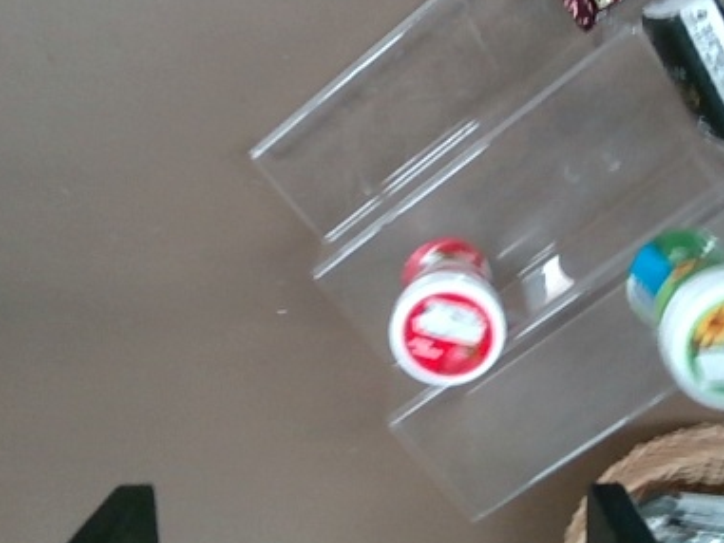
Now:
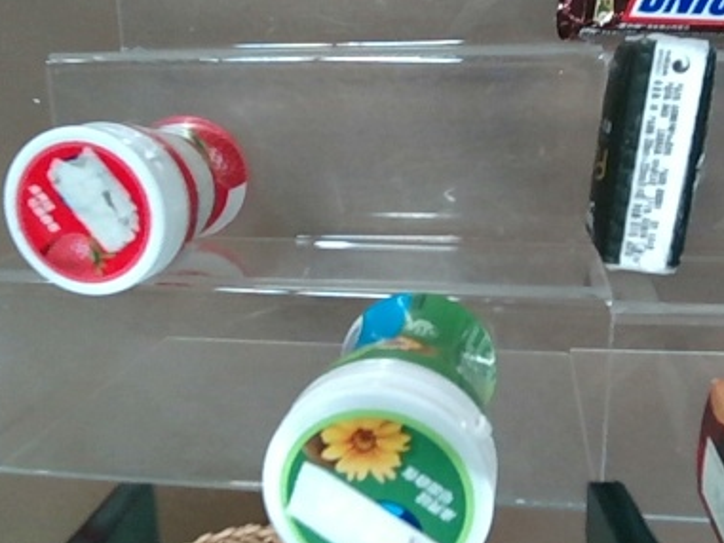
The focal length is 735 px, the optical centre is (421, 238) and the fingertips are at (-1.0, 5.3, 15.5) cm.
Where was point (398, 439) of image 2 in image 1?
out of view
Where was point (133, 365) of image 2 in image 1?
[518, 401]
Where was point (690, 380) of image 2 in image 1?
out of view
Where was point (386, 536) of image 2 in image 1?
out of view
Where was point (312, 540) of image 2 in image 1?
out of view
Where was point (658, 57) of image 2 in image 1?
[686, 20]
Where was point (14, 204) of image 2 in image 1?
[408, 358]
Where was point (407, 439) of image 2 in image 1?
out of view
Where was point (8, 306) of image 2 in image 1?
[426, 421]
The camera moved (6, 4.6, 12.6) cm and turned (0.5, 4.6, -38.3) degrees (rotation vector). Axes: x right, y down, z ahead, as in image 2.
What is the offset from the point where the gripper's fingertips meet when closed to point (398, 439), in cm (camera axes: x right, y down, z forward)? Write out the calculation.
Match in image 1: out of view, so can't triangulate
Depth by eye: about 16.5 cm
Right of the camera = (x - centre x) * depth / focal length = (398 - 421) * 16.5 / 735 = -0.5 cm
Down from the camera = (y - centre y) * depth / focal length = (439 - 238) * 16.5 / 735 = 4.5 cm
From the fingertips = (right, down, depth) - fingertips = (-0.5, 4.5, 16.5) - (-1.0, 5.3, 15.5) = (0.5, -0.8, 1.0) cm
Between the fingers? maybe
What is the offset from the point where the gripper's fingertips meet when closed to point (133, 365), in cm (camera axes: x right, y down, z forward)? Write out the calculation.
Match in image 1: (518, 401)
Lens distortion: small
Without the rotation = (518, 401) rotated by (-0.5, -4.6, 38.3) degrees = (339, 413)
Parallax in x = 339 - 133 = 206 px
Pixels from centre = 339 - 421 = -82 px
Depth = (focal length * move right - pixels from centre * move ahead) / parallax = (735 * 6 - (-82) * 12.6) / 206 = (4410 - (-1033.2)) / 206 = 5443.2 / 206 = 26.4 cm
Right of the camera = (x - centre x) * depth / focal length = (133 - 421) * 26.4 / 735 = -10.3 cm
Down from the camera = (y - centre y) * depth / focal length = (365 - 238) * 26.4 / 735 = 4.6 cm
From the fingertips = (right, down, depth) - fingertips = (-10.3, 4.6, 26.4) - (-1.0, 5.3, 15.5) = (-9.3, -0.7, 10.9) cm
Between the fingers? no
